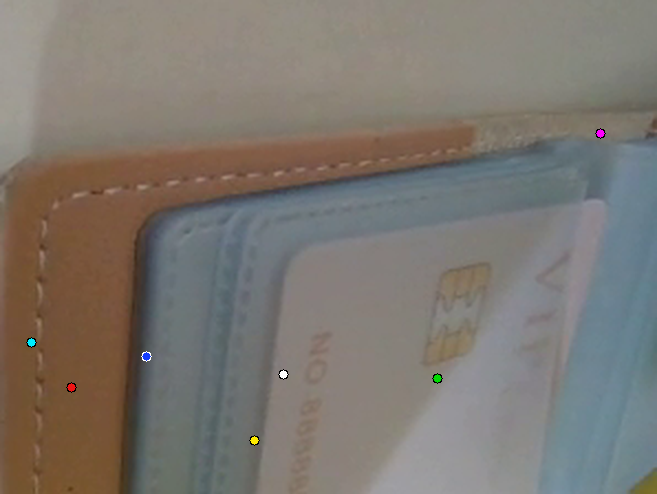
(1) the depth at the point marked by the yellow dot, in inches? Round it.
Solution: 3 inches.
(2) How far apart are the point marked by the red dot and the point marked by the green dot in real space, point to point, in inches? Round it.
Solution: 2 inches.
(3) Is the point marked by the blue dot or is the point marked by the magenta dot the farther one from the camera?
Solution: The point marked by the magenta dot.
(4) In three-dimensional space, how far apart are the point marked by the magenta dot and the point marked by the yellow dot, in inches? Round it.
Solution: 3 inches.
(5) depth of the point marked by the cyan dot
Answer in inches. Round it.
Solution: 3 inches.
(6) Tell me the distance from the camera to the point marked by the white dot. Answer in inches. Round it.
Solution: 3 inches.
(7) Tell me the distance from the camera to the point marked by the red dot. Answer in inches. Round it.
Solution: 3 inches.
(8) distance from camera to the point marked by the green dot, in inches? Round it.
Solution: 4 inches.
